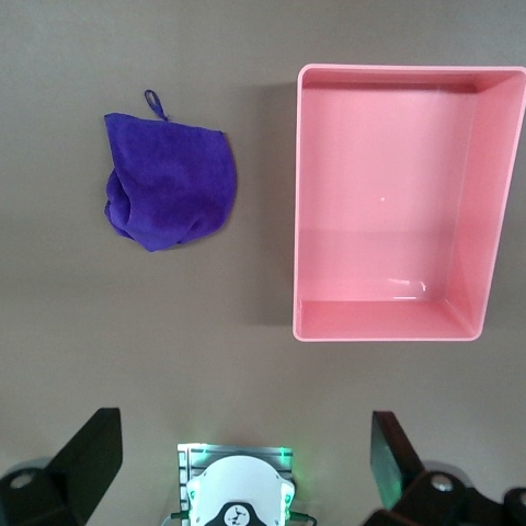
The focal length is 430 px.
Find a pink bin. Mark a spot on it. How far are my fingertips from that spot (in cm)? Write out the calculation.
Where the fingertips would meet: pixel (250, 419), depth ≈ 16.4 cm
Pink bin: pixel (406, 150), depth ≈ 55.5 cm
Forward = object depth − fingertip depth = 55.5 − 16.4 = 39.1 cm
Right of the fingertips ≈ 17.7 cm
Down from the fingertips ≈ -20.9 cm
Total distance = √(forward² + right² + down²) = √(39.1² + 17.7² + (-20.9)²) = 47.7 cm
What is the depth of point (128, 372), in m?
0.668
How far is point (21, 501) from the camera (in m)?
0.097
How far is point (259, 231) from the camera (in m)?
0.591
